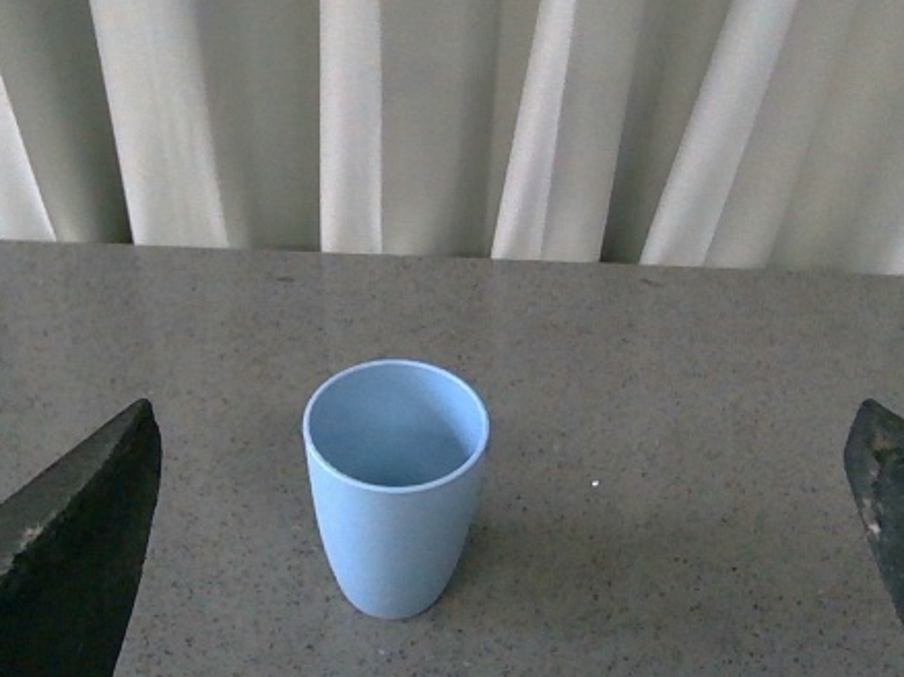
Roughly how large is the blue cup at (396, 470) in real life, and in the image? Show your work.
Real size ≈ 11.8 cm
Opposite edges: (396, 360), (396, 618)
Size in the image = 618 − 360 = 258 px
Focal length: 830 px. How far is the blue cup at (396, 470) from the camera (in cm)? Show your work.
Distance = focal length × real size ÷ size in the image = 830 × 11.8 ÷ 258 = 38.0 cm
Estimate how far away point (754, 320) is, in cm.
59.2
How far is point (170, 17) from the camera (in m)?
0.540
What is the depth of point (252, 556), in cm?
40.8
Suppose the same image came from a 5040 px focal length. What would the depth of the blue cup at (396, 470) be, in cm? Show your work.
Distance = focal length × real size ÷ size in the image = 5040 × 11.8 ÷ 258 = 230.5 cm
